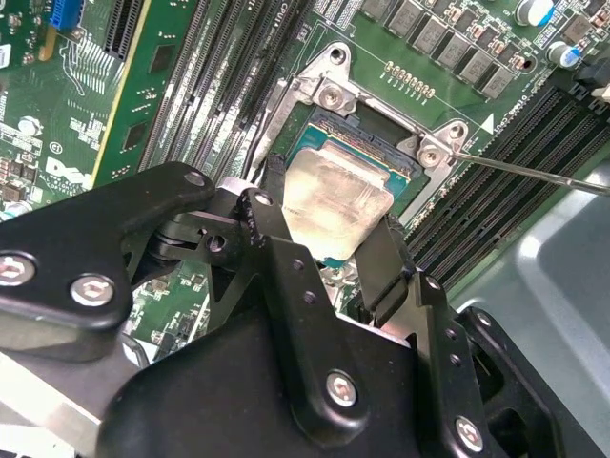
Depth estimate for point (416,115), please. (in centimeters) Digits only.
14.6
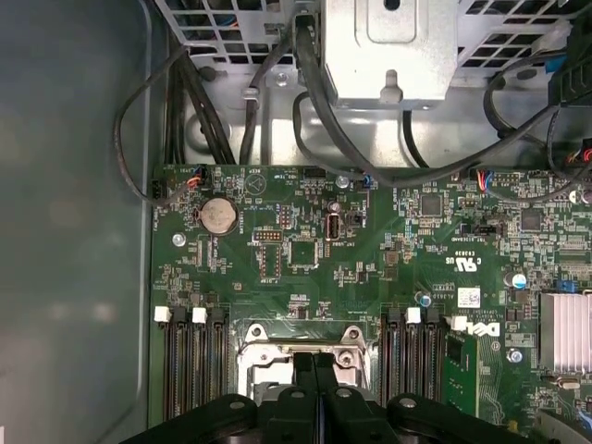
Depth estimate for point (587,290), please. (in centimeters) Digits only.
20.4
